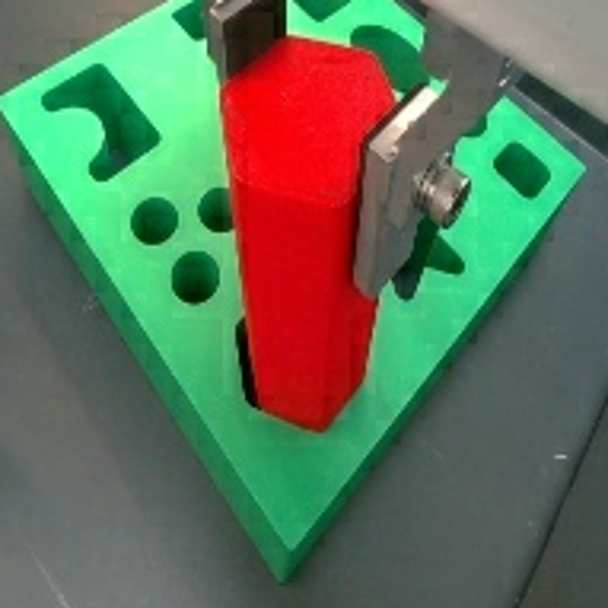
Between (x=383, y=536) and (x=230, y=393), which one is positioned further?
(x=383, y=536)

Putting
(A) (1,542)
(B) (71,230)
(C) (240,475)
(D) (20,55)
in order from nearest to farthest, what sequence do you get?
(C) (240,475), (A) (1,542), (B) (71,230), (D) (20,55)

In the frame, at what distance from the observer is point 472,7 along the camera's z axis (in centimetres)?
7.4

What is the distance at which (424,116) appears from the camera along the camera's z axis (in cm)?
10.1

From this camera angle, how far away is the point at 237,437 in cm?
19.3

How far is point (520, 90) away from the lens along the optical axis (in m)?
0.38

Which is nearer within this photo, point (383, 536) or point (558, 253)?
point (383, 536)

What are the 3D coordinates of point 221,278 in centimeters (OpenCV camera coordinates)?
(-3.7, -0.9, 22.2)

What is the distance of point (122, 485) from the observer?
0.752ft

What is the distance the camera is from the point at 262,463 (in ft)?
0.62

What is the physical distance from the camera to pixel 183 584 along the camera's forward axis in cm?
21.5

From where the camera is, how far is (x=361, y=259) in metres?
0.13

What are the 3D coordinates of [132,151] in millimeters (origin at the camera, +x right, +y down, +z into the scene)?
(-104, -70, 296)

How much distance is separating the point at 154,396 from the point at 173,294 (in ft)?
0.17

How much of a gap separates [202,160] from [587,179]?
10.57 inches

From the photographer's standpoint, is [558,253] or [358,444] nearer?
[358,444]

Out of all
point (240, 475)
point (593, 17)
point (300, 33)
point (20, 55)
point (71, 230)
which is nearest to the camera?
point (593, 17)

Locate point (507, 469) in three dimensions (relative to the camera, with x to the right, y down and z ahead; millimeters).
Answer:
(103, 63, 254)

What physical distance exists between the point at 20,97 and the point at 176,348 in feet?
0.48

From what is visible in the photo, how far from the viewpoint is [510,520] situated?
0.24 meters

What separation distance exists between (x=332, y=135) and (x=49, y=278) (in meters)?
0.21

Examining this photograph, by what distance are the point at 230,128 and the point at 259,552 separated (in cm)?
15.1

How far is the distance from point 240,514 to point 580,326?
214mm
